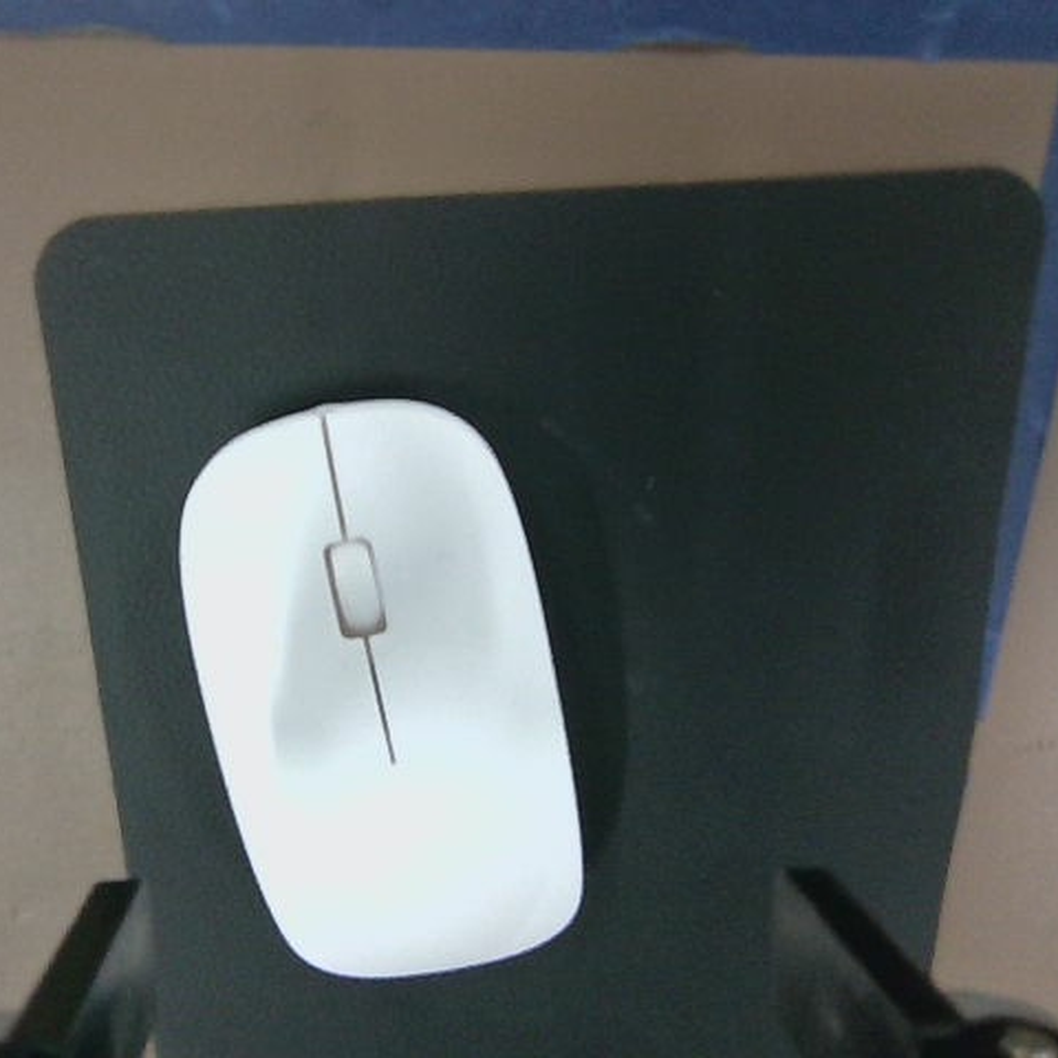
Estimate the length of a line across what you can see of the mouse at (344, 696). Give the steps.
Real span ≈ 5.7 cm
Opposite edges: (207, 724), (549, 655)
Span in pixels = √((549 − 207)² + (724 − 655)²) = 349 px
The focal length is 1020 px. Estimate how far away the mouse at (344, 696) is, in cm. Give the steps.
Depth = focal length × real span / span in pixels = 1020 × 5.7 / 349 = 16.7 cm
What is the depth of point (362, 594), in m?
0.161
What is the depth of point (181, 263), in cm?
16.7
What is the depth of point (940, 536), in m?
0.183
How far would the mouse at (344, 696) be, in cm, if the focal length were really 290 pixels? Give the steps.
Depth = focal length × real span / span in pixels = 290 × 5.7 / 349 = 4.7 cm
